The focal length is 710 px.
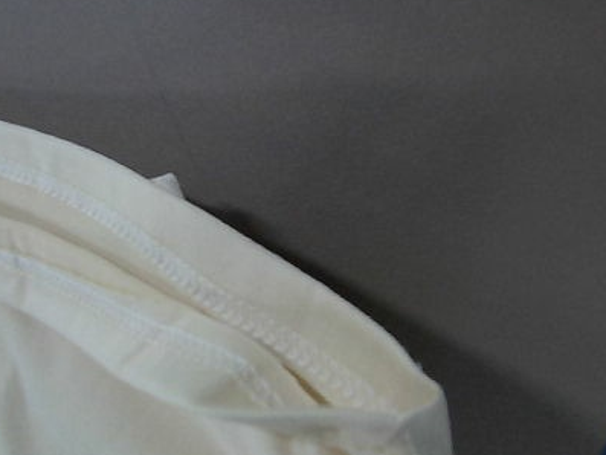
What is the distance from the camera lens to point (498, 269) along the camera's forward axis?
211 mm

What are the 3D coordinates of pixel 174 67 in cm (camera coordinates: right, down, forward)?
(-4.2, -5.2, 22.7)

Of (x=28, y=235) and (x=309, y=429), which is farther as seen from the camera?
(x=28, y=235)

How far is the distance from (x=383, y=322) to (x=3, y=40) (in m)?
0.162

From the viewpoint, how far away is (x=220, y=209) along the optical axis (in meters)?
0.229

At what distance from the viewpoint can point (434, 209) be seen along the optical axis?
213 mm

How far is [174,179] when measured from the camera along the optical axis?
9.09 inches

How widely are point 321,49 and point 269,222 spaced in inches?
2.22

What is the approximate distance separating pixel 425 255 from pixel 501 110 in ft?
0.157

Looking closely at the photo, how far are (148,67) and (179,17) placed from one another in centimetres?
1.9

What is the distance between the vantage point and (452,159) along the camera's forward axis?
210mm

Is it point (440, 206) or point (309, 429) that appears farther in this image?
point (440, 206)

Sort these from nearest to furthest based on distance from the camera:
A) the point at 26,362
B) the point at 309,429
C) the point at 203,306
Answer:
the point at 309,429, the point at 203,306, the point at 26,362

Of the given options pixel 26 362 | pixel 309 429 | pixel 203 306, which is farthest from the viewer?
pixel 26 362

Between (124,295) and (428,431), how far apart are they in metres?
0.098

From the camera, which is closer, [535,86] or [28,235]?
[535,86]

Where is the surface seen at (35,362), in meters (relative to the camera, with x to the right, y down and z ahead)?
(-0.088, 0.045, 0.232)

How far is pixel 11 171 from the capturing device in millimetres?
230

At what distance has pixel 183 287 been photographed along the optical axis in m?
0.212

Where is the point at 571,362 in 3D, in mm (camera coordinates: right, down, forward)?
(78, 39, 209)

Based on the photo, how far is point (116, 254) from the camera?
219mm

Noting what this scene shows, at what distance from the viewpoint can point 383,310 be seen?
220 mm

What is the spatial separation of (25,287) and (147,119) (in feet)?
0.224
